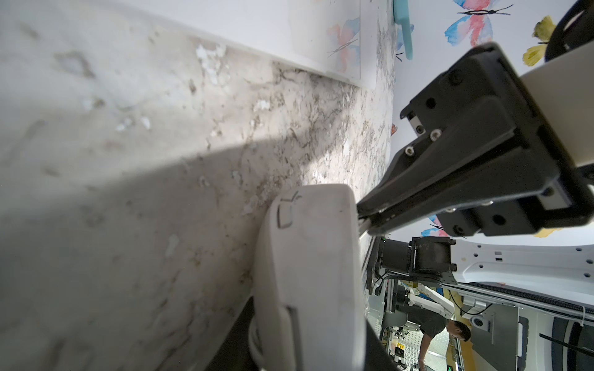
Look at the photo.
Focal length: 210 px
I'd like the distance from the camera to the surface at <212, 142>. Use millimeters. The picture puts the surface at <212, 142> at a depth of 72 millimetres.
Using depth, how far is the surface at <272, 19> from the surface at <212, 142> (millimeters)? The actual distance between the surface at <272, 19> and the surface at <212, 142> is close to 52 millimetres.
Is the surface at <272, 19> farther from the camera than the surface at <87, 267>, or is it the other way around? From the camera's viewpoint, the farther of the surface at <272, 19> and the surface at <87, 267> is the surface at <272, 19>.
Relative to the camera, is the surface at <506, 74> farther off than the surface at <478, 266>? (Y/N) N
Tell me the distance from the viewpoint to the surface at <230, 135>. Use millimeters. Judging by eye, the surface at <230, 135> is 78 millimetres from the camera.
